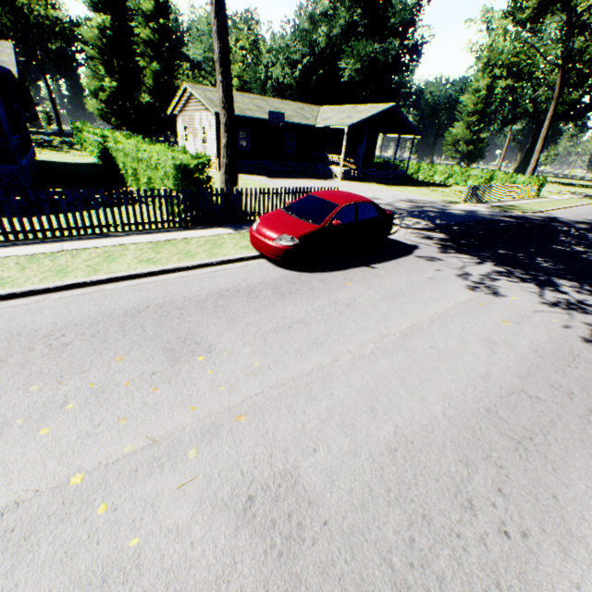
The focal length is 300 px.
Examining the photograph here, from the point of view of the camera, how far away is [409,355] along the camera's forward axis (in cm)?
487

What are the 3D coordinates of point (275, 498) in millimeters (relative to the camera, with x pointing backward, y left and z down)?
(-2768, 195, 1890)

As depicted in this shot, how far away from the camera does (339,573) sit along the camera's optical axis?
7.62 ft

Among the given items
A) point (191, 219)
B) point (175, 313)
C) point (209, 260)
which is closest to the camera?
point (175, 313)

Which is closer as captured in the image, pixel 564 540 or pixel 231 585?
pixel 231 585

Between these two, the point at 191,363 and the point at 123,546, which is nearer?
the point at 123,546

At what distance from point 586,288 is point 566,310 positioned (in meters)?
2.35

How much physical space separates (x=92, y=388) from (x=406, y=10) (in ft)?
170

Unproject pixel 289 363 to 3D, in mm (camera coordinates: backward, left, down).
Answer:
(-4469, 91, 1012)

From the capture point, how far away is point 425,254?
32.1 feet

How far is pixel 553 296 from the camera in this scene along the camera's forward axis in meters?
7.56

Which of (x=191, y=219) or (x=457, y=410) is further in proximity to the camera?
(x=191, y=219)

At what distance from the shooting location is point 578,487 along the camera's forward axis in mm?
3105

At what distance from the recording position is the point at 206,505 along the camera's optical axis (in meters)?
2.67

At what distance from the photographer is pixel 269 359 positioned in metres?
4.50

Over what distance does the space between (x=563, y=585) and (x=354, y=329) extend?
3657mm

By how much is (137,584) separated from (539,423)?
4.65 meters

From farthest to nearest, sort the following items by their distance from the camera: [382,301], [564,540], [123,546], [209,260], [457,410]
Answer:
[209,260], [382,301], [457,410], [564,540], [123,546]

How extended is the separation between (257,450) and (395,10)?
5546cm

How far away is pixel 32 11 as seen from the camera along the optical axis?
2015 inches

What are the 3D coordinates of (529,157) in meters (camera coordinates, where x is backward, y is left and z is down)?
(-75.00, -59.18, -35.04)

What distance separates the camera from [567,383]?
458 cm

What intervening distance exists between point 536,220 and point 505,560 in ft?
66.8
